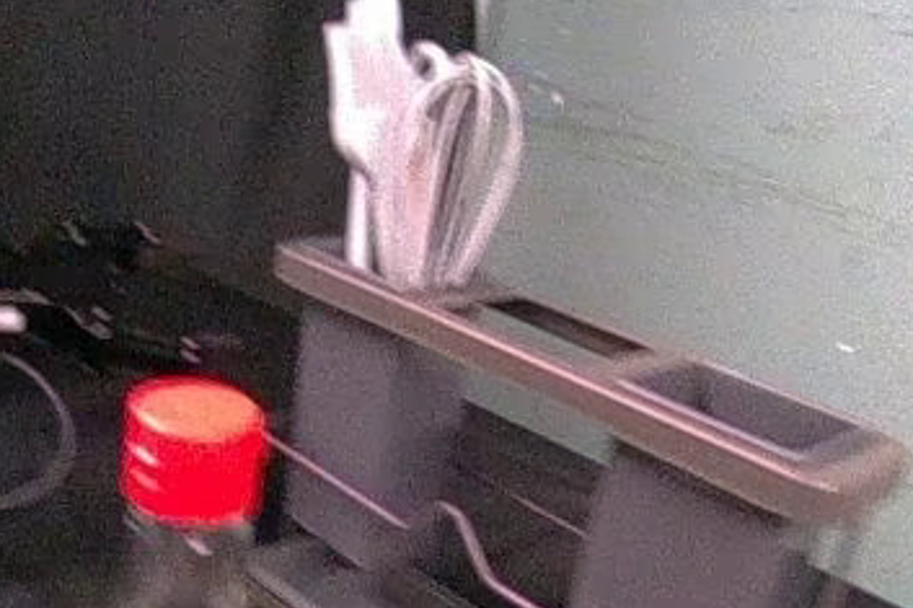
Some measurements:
**For a two-finger grasp, how wide is the red cap (cm)?**
3.1cm

